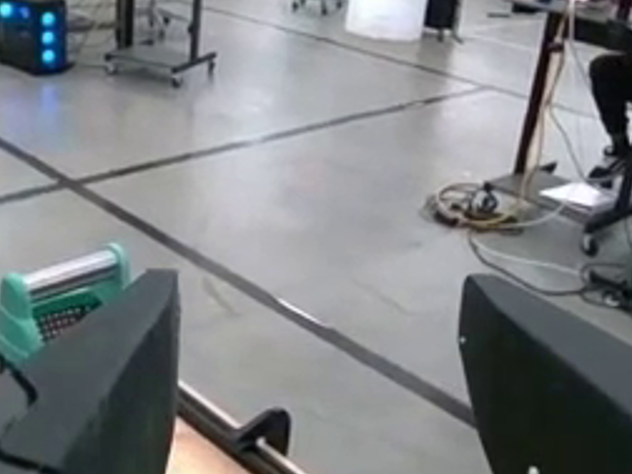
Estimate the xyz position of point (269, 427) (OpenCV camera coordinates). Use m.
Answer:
(-0.052, 0.200, 0.888)

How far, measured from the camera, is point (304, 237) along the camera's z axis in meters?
3.57

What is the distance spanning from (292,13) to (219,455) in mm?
6616

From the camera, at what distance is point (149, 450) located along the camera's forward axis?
9.1 cm

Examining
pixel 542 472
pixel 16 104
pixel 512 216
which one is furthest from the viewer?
pixel 16 104

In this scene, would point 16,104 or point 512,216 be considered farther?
point 16,104

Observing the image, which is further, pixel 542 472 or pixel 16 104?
pixel 16 104

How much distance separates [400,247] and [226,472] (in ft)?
9.07

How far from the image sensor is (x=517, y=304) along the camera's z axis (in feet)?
0.32

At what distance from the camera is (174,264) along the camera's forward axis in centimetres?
320.5

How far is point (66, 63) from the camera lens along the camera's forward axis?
5496 mm

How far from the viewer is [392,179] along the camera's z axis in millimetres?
4262

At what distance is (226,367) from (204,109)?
2.66 m

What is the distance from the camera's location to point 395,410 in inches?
100.72

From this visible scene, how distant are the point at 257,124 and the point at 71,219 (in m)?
1.68

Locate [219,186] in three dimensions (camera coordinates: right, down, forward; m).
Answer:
(-0.476, -0.246, 3.954)

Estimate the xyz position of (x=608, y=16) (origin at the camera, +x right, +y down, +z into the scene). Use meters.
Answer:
(1.170, -0.894, 3.344)

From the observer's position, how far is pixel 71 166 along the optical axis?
3979mm

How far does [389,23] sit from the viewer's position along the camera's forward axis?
6.24 metres

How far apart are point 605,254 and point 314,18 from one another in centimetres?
412.4

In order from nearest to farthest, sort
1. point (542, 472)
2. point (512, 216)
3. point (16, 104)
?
1. point (542, 472)
2. point (512, 216)
3. point (16, 104)

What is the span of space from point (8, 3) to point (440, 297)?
383.1cm
